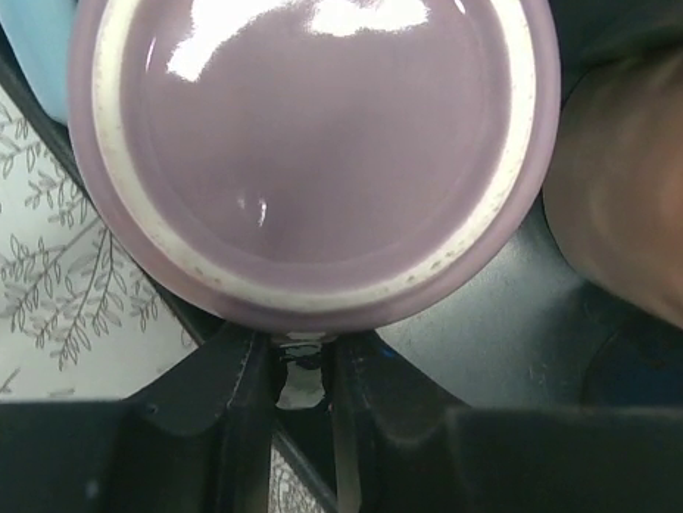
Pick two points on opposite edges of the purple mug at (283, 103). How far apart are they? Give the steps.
Real size ≈ 7.9 cm
Edges: (72, 103), (558, 103)
Apparent size = 558 − 72 = 486 px
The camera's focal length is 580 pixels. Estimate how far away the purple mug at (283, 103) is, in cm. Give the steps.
Distance from the camera = focal length × real size ÷ apparent size = 580 × 7.9 ÷ 486 = 9.4 cm
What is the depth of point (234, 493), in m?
0.060
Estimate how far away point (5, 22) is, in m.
0.106
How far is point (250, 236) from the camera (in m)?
0.098
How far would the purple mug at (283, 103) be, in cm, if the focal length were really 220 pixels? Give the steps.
Distance from the camera = focal length × real size ÷ apparent size = 220 × 7.9 ÷ 486 = 3.6 cm
